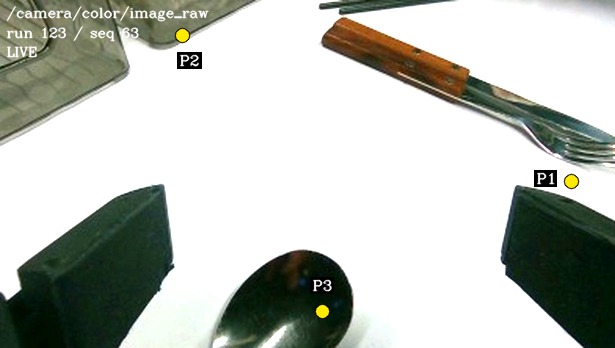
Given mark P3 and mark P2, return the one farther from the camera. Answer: Mark P2
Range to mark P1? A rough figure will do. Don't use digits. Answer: Eighteen centimetres
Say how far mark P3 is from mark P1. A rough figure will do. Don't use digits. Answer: Sixteen centimetres
